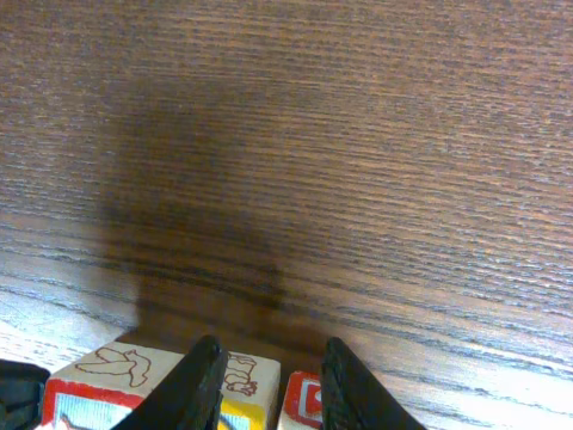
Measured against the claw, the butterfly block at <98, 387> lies left.
